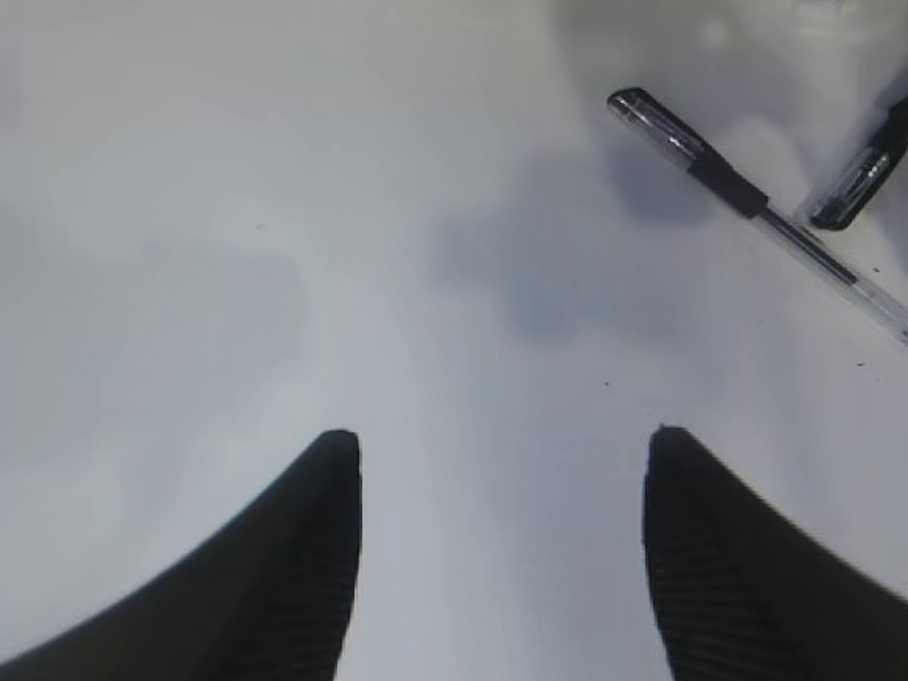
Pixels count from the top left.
fingers to the pen at (633, 104) how far
No need to be exact.
193 millimeters

